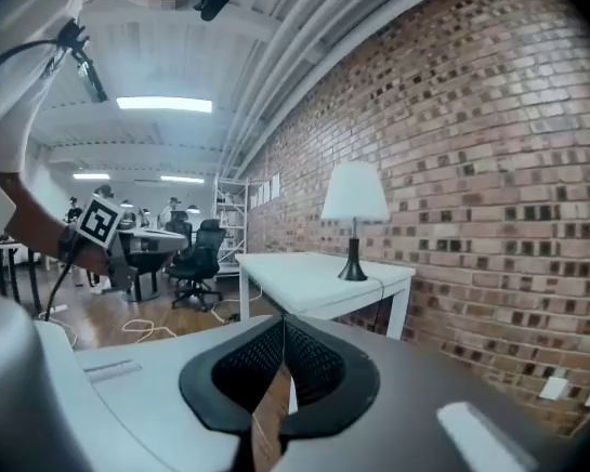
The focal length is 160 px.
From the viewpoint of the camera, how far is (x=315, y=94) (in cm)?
124.9

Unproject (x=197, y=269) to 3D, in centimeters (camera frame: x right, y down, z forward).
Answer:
(-109.7, 37.7, 164.2)

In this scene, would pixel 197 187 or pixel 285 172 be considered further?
pixel 197 187

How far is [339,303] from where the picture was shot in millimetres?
398

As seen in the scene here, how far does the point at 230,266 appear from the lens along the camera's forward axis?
10.355 ft

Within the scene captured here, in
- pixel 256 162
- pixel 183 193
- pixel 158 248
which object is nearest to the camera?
pixel 158 248

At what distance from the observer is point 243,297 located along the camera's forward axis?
3.273ft

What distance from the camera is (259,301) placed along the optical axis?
200.5 cm

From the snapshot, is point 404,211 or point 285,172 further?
point 285,172

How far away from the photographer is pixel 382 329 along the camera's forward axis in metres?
0.75

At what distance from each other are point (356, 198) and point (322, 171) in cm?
88.6

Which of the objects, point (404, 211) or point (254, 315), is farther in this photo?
point (254, 315)

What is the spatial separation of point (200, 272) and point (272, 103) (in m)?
2.51

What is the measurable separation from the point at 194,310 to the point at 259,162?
2.34 metres

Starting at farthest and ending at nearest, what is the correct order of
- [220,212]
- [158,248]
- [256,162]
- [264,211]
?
[220,212]
[256,162]
[264,211]
[158,248]

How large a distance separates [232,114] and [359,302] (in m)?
3.25

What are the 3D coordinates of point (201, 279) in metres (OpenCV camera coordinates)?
(-1.137, 0.543, 1.783)

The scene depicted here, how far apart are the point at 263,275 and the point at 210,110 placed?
2.11 m

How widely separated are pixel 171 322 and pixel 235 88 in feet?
9.96

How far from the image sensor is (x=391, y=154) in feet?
2.41

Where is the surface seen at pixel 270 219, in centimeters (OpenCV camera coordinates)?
(-31.6, -21.5, 204.6)

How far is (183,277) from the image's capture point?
1.53 meters

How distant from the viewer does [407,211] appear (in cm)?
68.2
